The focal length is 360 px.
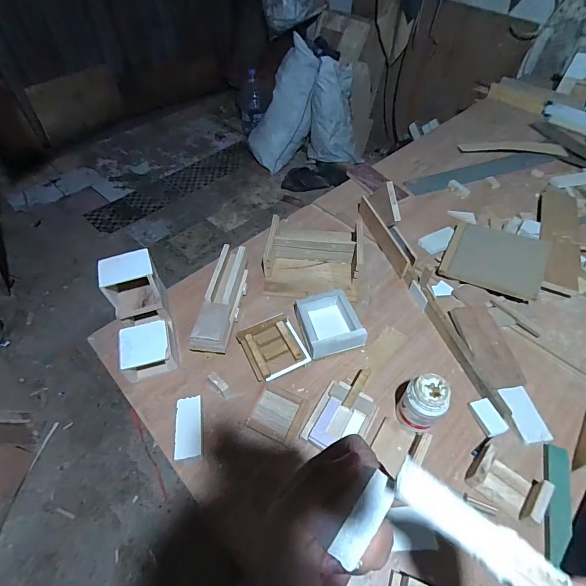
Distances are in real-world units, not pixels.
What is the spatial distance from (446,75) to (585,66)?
2.698 feet

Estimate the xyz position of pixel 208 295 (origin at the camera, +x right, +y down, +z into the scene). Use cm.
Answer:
(-20.4, 0.5, 86.3)

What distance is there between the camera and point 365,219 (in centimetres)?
114.3

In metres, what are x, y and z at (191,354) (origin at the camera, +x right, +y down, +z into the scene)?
(-0.238, 0.144, 0.840)

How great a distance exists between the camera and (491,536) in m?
0.210

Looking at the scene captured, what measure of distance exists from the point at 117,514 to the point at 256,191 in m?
1.901

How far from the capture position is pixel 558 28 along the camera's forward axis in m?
1.735

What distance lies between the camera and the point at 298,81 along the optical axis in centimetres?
235.3

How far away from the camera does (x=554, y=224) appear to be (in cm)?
109.0

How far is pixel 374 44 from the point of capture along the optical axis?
2.304 m

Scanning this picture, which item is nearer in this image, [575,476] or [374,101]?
[575,476]

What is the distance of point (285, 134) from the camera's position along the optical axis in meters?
2.475

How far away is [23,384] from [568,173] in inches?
88.45

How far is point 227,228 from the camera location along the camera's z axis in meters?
2.170

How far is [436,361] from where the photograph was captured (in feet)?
2.735

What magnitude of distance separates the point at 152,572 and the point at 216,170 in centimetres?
225.4

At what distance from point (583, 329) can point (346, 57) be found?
2265 mm

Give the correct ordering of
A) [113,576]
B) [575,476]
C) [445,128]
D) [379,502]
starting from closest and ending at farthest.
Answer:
[379,502], [575,476], [113,576], [445,128]

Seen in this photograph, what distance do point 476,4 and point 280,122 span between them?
48.85 inches

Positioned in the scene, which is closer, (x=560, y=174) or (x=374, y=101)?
(x=560, y=174)

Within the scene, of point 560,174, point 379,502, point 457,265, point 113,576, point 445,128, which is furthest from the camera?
point 445,128

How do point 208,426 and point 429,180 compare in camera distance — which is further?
point 429,180

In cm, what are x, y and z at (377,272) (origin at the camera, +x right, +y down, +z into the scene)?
(23.8, -5.8, 100.5)
